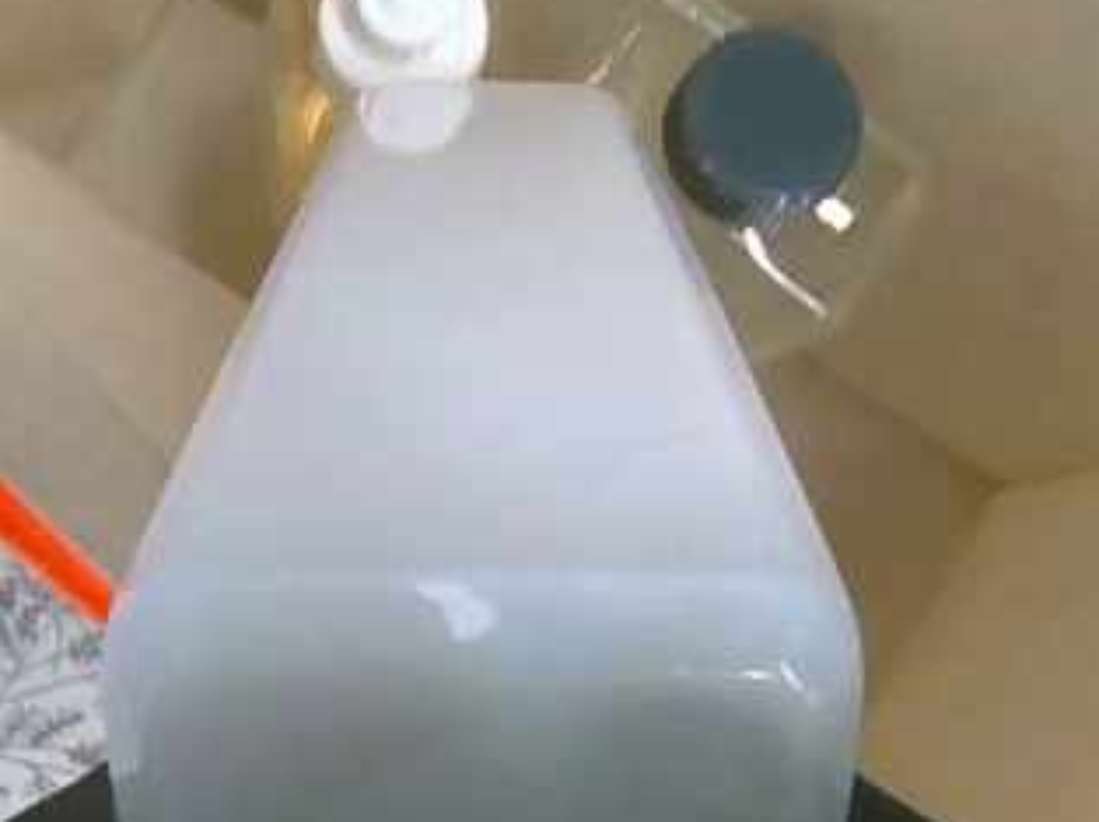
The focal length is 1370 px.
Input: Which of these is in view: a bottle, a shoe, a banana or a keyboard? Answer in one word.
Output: Bottle
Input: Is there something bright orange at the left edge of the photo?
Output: Yes, there is
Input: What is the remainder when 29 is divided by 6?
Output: Five
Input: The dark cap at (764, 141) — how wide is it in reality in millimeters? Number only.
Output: 36
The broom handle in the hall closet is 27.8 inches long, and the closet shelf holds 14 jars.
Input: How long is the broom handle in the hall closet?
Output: The broom handle is 27.8 inches long.
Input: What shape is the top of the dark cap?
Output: Round
